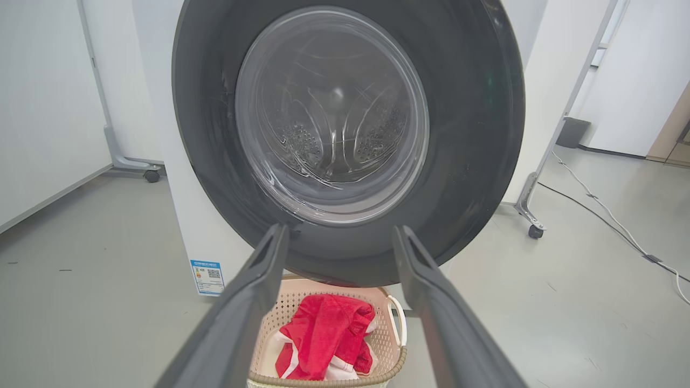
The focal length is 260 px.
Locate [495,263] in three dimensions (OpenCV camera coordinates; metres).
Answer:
(0.521, 0.205, 0.913)

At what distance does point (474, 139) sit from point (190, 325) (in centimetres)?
60.5

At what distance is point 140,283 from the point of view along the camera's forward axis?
1.914ft

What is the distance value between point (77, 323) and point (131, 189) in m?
0.618

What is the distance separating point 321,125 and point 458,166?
10.02 inches

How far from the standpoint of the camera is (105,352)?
439 mm

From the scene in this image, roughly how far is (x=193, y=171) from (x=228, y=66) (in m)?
0.187

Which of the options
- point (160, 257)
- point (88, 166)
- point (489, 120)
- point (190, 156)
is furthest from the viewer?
point (88, 166)

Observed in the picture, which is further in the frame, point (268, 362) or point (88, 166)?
point (88, 166)

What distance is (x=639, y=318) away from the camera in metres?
0.774

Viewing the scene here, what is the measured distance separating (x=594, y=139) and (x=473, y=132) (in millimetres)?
3048

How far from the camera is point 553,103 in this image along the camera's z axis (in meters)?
0.898

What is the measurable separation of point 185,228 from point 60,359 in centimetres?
29.3

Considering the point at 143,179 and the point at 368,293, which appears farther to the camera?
the point at 143,179

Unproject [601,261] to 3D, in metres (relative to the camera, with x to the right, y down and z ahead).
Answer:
(1.032, 0.227, 1.027)

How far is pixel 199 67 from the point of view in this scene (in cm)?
35.9

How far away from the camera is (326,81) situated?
41.4 centimetres

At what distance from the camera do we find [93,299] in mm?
519

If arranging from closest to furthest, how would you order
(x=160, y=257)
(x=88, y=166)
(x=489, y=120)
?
(x=489, y=120), (x=160, y=257), (x=88, y=166)

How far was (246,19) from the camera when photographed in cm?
33.0

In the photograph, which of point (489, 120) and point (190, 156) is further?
point (190, 156)

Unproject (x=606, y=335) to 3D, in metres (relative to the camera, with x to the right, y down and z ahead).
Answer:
(0.736, 0.369, 0.705)

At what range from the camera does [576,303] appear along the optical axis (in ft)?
2.618
